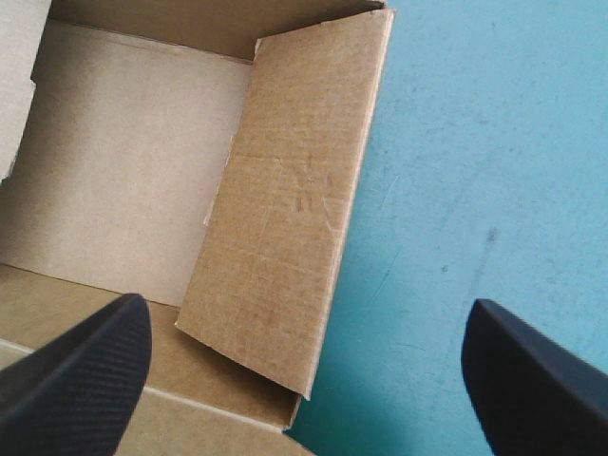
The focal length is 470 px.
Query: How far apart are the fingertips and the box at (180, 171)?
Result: about 0.229 m
